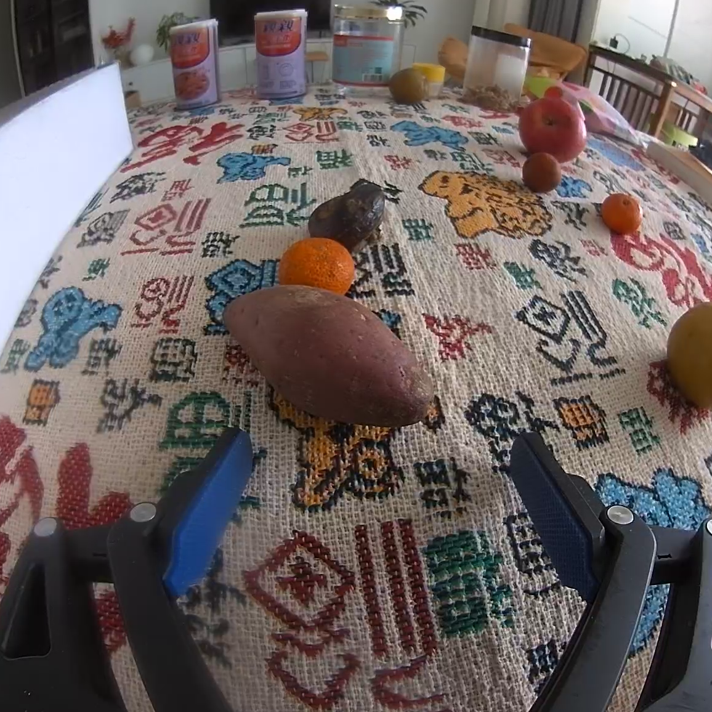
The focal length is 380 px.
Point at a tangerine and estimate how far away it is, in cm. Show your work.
Position in the image: (316, 260)
Edges: (282, 257), (354, 269)
Apparent size = √((354 − 282)² + (269 − 257)²) = 73 px
True size ≈ 3.1 cm
Distance from the camera = focal length × true size / apparent size = 380 × 3.1 / 73 = 16.1 cm
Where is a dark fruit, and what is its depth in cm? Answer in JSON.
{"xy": [542, 171], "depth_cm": 25.0}
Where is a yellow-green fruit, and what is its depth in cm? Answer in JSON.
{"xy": [699, 371], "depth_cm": 12.5}
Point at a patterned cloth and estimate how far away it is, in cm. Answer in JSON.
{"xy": [382, 580], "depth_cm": 9.3}
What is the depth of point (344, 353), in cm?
10.9
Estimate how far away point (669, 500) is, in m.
0.108
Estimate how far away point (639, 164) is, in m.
0.387
